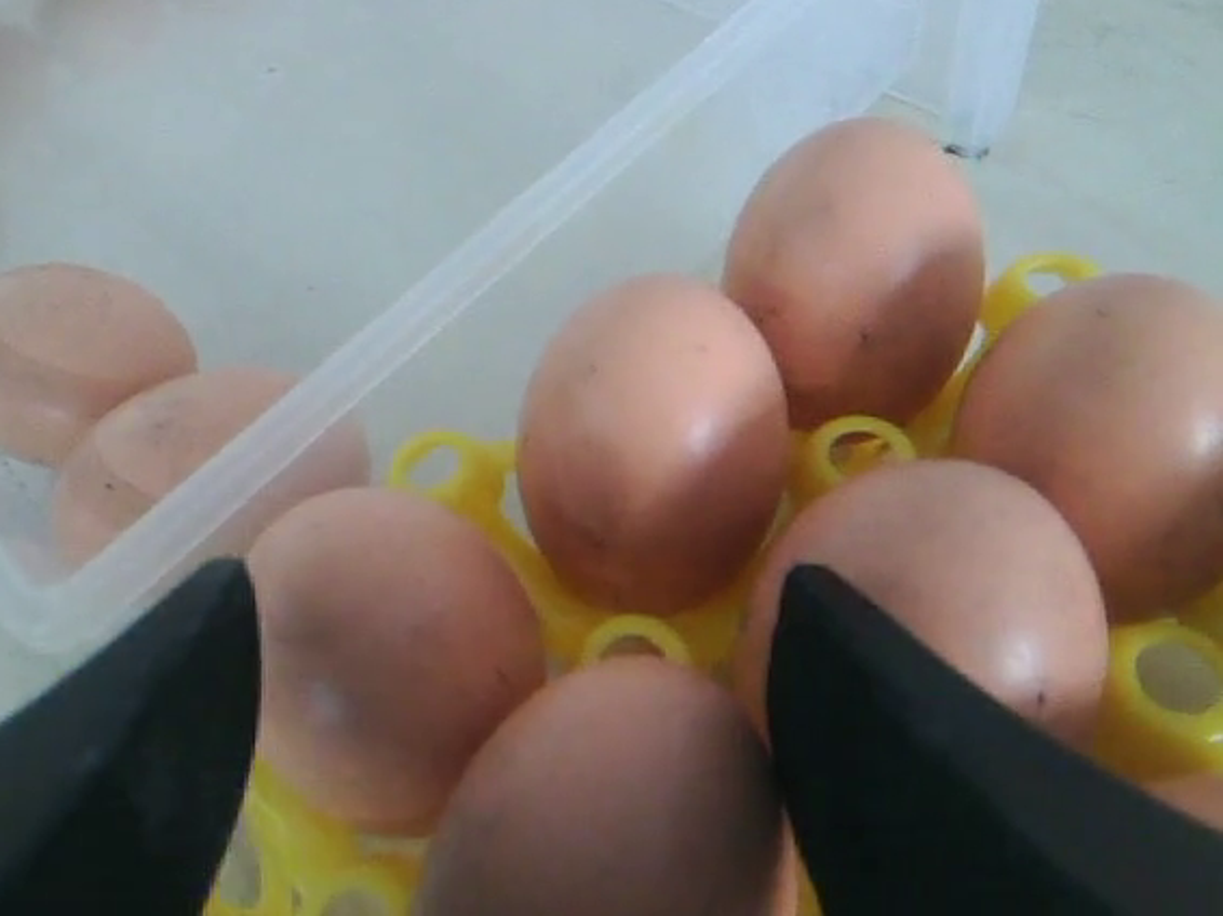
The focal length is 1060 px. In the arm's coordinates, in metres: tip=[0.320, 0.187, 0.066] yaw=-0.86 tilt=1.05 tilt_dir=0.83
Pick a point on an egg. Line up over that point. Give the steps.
Egg: at (608, 787)
Where the gripper would land: (549, 700)
Offset right in the image: about 0.010 m
Offset up in the image: about -0.019 m
Image right, in the arm's axes = (cos(yaw), sin(yaw)) = (cos(-0.86), sin(-0.86)) = (0.652, -0.758)
Image up, in the arm's axes = (-sin(yaw), cos(yaw)) = (0.758, 0.652)
Move = offset right * image right + offset up * image up = 0.010 * (0.652, -0.758) + (-0.019) * (0.758, 0.652) = (-0.008, -0.020) m
Target = tip + move = (0.320, 0.187) + (-0.008, -0.020) = (0.312, 0.167) m
Distance to move = sqrt((-0.008)^2 + (-0.020)^2) = 0.022 m
Lined up to begin with (within 0.02 m)? 0.022 >= 0.02, so no
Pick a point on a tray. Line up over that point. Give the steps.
Tray: at (832, 448)
Where the gripper would land: (549, 700)
Offset right in the image: about 0.043 m
Offset up in the image: about 0.042 m
Image right, in the arm's axes = (cos(yaw), sin(yaw)) = (cos(-0.86), sin(-0.86)) = (0.652, -0.758)
Image up, in the arm's axes = (-sin(yaw), cos(yaw)) = (0.758, 0.652)
Move = offset right * image right + offset up * image up = 0.043 * (0.652, -0.758) + 0.042 * (0.758, 0.652) = (0.060, -0.005) m
Target = tip + move = (0.320, 0.187) + (0.060, -0.005) = (0.380, 0.182) m
Distance to move = sqrt(0.060^2 + (-0.005)^2) = 0.060 m
Lined up to begin with (within 0.02 m)? 0.060 >= 0.02, so no
